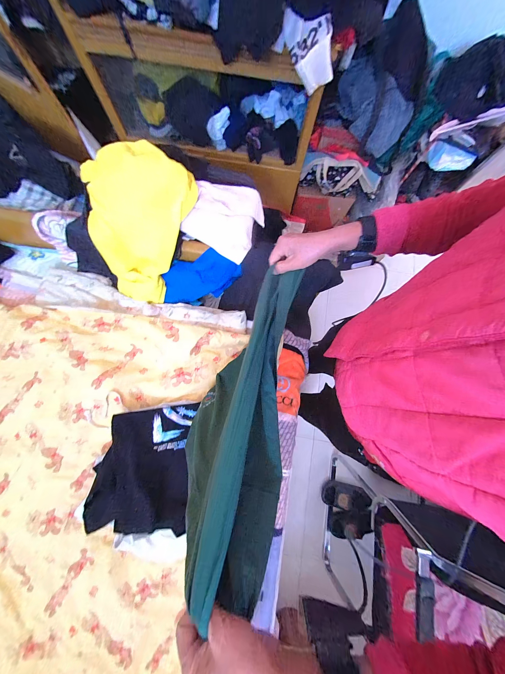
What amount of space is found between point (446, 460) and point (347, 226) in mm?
362

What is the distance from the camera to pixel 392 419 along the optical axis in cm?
25.0

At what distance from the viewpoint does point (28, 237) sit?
0.76m

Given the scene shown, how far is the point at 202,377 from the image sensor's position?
700 mm

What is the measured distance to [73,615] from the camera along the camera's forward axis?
1.900 feet

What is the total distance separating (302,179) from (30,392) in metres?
1.46

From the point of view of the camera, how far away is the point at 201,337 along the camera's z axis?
26.80 inches

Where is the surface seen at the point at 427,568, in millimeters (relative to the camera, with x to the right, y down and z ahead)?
(510, 676, 621)

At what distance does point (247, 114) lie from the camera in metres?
1.01

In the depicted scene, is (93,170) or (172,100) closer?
(93,170)

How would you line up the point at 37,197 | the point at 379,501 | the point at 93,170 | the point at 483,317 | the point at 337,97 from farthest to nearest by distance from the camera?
the point at 337,97
the point at 379,501
the point at 37,197
the point at 93,170
the point at 483,317

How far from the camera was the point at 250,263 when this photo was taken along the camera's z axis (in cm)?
70.5

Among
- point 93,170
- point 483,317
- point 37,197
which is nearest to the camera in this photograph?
point 483,317

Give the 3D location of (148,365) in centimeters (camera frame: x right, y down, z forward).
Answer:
(-34.9, 9.6, 71.6)

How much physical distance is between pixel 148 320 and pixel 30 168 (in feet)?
2.07

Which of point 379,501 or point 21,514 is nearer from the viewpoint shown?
point 21,514

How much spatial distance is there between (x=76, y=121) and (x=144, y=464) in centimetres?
126.0

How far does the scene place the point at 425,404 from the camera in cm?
20.7

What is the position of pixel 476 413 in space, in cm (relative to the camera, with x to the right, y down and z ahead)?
(17.5, 6.0, 16.7)

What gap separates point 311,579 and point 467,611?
0.61 metres

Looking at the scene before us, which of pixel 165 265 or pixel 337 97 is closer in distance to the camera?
pixel 165 265

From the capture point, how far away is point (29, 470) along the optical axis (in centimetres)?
64.1

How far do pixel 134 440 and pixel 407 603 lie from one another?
3.404ft
